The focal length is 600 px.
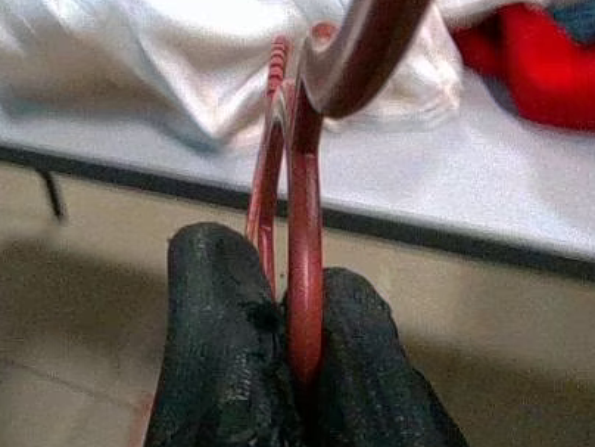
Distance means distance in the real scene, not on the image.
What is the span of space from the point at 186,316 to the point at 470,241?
0.203 m

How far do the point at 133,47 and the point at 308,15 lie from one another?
3.26 inches

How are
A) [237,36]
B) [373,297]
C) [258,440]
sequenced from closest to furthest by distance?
[258,440], [373,297], [237,36]

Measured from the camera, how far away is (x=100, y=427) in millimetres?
937

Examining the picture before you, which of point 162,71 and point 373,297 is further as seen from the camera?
point 162,71

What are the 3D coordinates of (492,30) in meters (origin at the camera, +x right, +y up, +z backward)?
(0.105, 0.105, -0.337)

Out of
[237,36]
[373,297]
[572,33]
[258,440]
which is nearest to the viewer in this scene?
[258,440]

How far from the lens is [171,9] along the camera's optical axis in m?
0.264

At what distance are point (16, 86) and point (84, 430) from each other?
30.49 inches

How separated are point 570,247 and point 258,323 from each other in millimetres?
209

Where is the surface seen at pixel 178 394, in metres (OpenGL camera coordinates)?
(-0.013, -0.018, -0.061)

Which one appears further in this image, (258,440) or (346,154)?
(346,154)

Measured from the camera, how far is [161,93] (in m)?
0.286

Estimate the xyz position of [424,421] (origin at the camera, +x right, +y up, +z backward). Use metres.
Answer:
(0.013, -0.021, -0.063)

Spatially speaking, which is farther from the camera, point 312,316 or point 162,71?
point 162,71

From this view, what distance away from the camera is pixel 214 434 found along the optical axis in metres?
0.055

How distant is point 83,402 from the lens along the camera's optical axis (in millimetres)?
972

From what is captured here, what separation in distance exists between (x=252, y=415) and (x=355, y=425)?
1.1cm

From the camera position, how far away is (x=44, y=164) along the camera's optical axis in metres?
0.293

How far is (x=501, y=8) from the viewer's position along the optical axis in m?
0.321

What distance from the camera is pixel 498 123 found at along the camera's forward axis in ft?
1.024

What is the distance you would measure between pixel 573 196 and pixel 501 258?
0.150 ft

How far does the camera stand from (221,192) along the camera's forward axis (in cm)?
27.7
